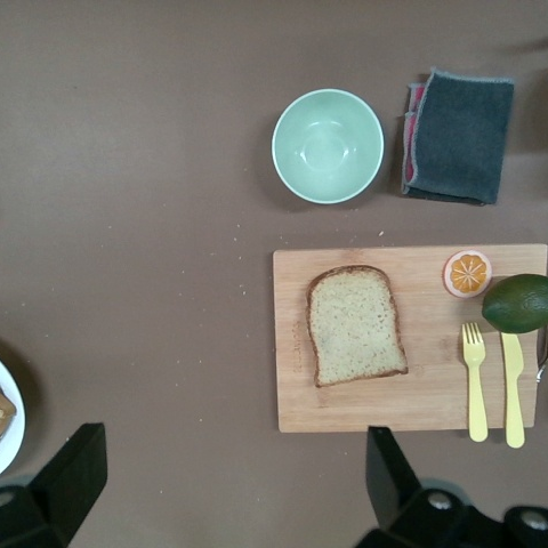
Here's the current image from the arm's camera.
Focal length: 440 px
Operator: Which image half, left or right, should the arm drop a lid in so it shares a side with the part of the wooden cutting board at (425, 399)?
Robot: Right
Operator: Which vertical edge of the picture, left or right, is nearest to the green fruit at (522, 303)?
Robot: Right
